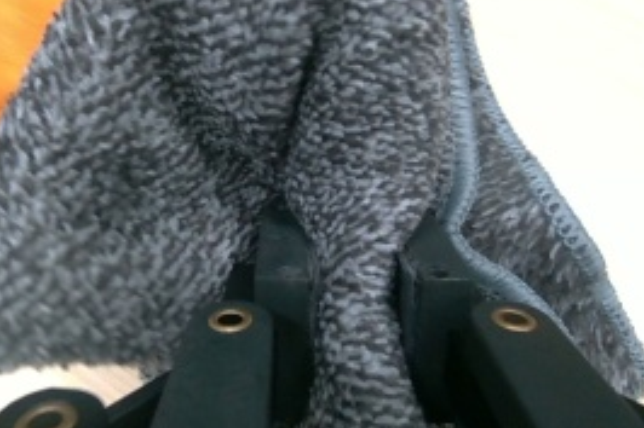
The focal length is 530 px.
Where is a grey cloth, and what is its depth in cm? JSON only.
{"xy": [255, 71], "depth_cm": 8.7}
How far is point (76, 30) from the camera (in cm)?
8.5
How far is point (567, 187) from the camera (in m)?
0.202
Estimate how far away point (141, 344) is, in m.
0.105
